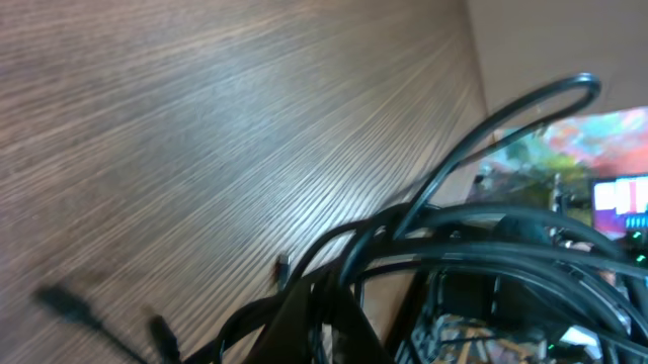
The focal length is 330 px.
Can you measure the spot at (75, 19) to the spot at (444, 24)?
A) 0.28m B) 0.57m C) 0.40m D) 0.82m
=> B
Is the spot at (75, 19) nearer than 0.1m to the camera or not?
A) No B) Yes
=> A
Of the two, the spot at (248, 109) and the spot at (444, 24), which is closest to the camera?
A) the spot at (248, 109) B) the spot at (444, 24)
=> A
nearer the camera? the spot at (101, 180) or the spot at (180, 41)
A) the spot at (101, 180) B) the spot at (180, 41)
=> A
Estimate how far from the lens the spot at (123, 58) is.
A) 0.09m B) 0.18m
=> B
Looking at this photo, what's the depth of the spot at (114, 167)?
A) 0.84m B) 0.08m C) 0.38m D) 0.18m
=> D
